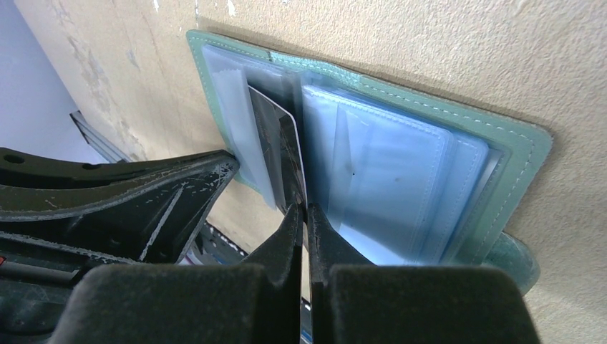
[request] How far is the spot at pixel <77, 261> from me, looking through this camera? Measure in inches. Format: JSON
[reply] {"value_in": 6.0}
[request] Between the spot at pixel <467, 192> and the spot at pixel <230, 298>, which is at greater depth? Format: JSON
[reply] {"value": "spot at pixel <467, 192>"}
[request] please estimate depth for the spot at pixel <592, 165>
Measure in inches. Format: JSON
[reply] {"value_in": 3.1}
